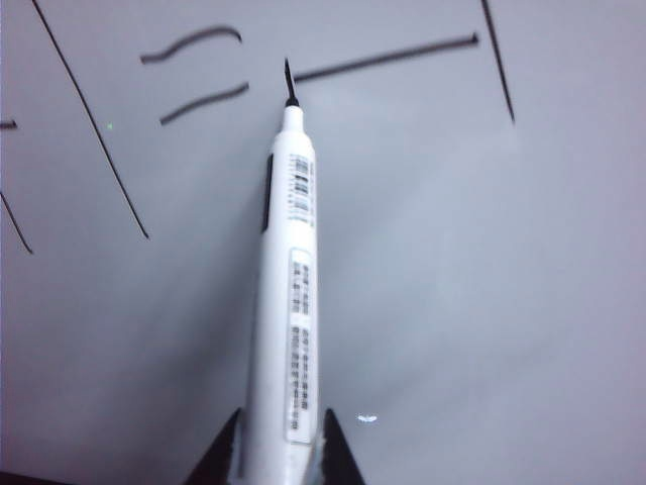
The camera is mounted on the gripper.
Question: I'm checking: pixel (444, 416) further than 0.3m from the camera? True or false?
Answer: false

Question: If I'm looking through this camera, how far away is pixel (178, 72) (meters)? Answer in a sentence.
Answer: Along the camera's viewing axis, pixel (178, 72) is 0.163m out.

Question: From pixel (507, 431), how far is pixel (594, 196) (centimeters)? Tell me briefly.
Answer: Straight-line distance, pixel (507, 431) to pixel (594, 196): 13.0cm.

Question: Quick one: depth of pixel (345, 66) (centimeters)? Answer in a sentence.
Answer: In this image, the depth of pixel (345, 66) is roughly 14.7cm.

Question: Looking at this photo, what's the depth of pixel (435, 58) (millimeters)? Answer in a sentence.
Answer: Pixel (435, 58) sits 140mm from the camera.

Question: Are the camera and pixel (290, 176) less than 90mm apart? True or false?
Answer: false

